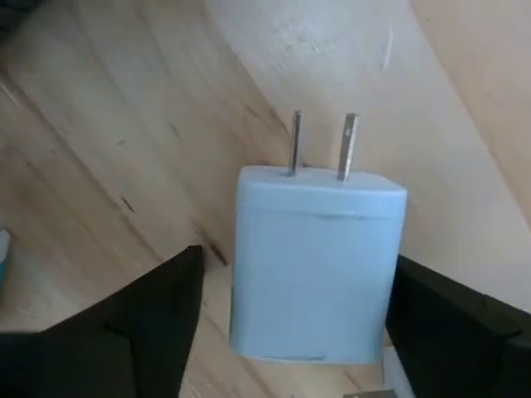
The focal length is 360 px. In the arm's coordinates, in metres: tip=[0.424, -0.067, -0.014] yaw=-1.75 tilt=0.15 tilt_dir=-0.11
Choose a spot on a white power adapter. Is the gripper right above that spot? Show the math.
White power adapter: pixel (320, 216)
Spot straight below the gripper: (290, 261)
Gap right in the picture ~ 0.003 m
Gap up in the picture ~ 0.023 m
Picture right, in the arm's axes = (cos(yaw), sin(yaw)) = (cos(-1.75), sin(-1.75)) = (-0.178, -0.984)
Picture up, in the arm's axes = (-sin(yaw), cos(yaw)) = (0.984, -0.178)
Move = gap right * picture right + gap up * picture up = 0.003 * (-0.178, -0.984) + 0.023 * (0.984, -0.178) = (0.022, -0.007) m
New position = tip + move = (0.424, -0.067) + (0.022, -0.007) = (0.446, -0.074) m
Distance to move = sqrt(0.022**2 + (-0.007)**2) = 0.023 m
Lined up (within 0.02 m)? 0.023 >= 0.02, so no
